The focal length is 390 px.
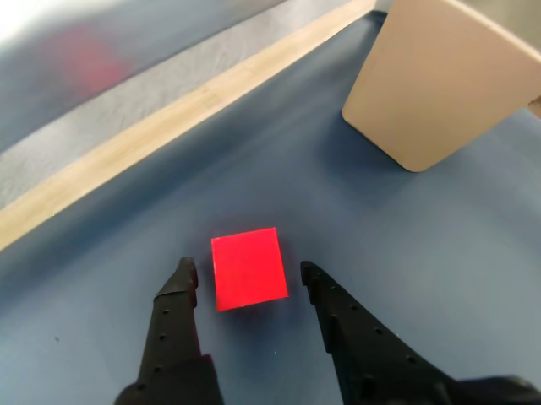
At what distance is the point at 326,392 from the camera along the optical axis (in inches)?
5.55

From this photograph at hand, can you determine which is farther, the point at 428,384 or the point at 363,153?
the point at 363,153

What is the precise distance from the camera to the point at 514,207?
0.635 feet

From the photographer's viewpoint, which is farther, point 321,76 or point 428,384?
point 321,76

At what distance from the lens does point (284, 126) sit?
0.21 metres

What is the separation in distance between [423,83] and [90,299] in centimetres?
17.3

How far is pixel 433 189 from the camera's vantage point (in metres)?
0.20

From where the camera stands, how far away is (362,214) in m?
0.18

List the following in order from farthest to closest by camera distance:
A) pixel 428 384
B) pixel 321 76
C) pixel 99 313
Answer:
pixel 321 76, pixel 99 313, pixel 428 384

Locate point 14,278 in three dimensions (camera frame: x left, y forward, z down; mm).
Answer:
(122, 153, 43)

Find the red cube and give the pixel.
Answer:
[246,268]

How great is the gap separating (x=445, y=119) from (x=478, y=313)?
3.83 inches

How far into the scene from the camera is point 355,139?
0.684 ft

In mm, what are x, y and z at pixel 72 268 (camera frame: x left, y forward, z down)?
(88, 159, 36)

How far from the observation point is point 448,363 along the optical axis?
0.15 meters

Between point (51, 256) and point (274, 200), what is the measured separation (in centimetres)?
11.3

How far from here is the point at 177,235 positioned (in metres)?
0.17

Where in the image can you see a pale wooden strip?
(169,118)

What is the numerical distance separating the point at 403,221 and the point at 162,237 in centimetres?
11.8
